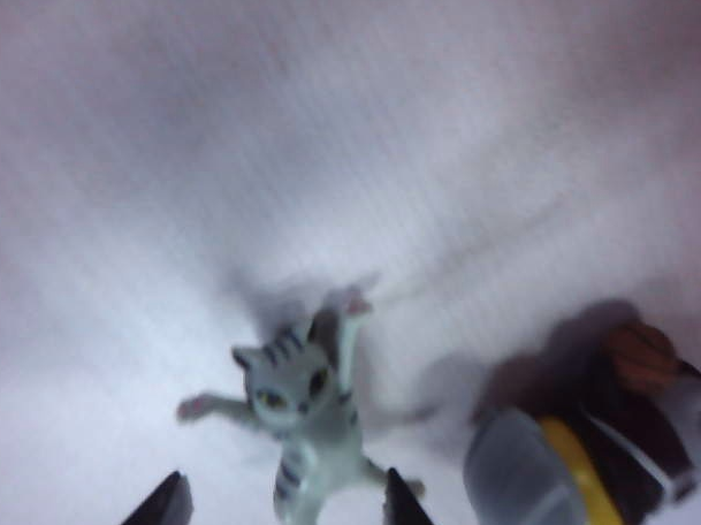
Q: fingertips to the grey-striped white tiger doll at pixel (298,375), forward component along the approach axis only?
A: roughly 0.6in
